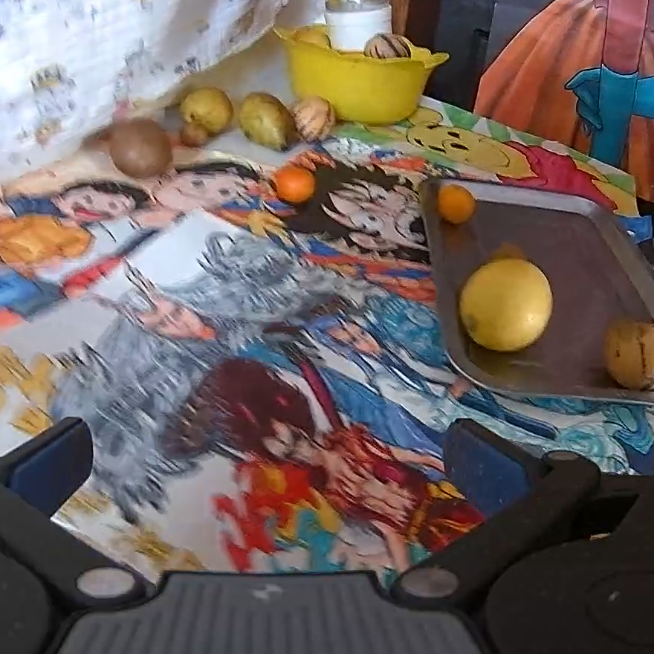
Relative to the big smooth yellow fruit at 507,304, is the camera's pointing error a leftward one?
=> yes
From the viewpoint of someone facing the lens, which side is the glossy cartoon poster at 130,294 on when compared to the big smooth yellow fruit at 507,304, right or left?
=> right
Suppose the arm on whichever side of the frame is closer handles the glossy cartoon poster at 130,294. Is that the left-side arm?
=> yes
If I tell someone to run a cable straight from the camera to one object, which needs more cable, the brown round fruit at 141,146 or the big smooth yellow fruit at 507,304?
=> the brown round fruit
